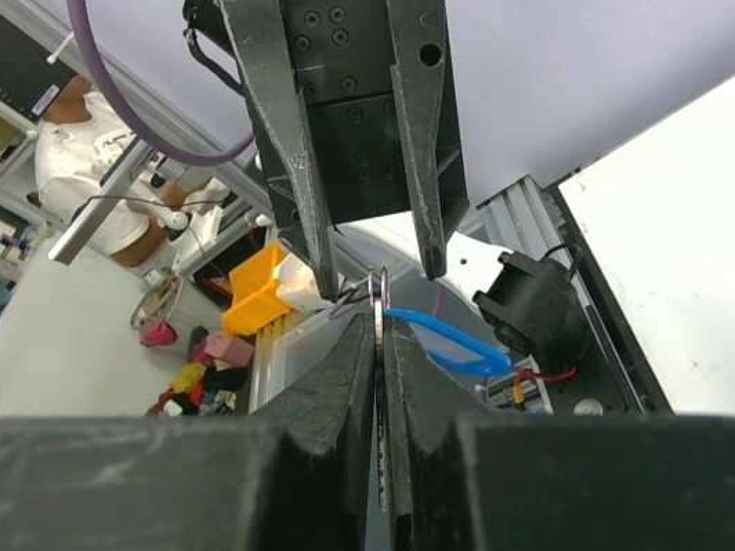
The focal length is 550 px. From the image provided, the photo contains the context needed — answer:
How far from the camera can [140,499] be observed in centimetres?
3.2

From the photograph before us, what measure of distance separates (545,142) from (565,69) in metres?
0.107

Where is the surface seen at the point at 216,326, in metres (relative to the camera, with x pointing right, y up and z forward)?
(-0.772, -0.260, 2.828)

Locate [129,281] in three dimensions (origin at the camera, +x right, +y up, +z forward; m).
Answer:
(-1.249, -0.028, 2.900)

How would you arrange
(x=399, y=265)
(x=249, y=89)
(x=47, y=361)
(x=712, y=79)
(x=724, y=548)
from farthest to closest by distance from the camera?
1. (x=47, y=361)
2. (x=399, y=265)
3. (x=712, y=79)
4. (x=249, y=89)
5. (x=724, y=548)

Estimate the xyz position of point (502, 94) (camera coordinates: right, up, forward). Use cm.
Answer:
(17.5, 23.4, 69.0)

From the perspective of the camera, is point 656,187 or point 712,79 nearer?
point 656,187

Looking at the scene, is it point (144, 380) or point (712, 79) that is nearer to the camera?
point (712, 79)

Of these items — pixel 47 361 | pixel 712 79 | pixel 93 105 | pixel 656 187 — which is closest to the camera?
pixel 656 187

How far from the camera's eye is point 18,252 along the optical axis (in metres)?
2.692

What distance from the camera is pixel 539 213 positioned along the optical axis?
733 mm

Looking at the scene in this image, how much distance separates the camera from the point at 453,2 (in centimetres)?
60.3

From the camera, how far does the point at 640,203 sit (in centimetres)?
63.1

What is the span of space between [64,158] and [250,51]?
1.514 m

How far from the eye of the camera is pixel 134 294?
2.871 m

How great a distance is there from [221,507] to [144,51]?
701mm

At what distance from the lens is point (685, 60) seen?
2.191 feet

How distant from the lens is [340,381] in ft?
0.318

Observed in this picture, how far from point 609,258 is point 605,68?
0.826ft

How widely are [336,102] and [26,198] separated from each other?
3.006m

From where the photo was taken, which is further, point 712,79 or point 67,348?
point 67,348

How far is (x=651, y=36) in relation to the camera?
64.4 centimetres

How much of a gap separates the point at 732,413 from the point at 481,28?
481 mm
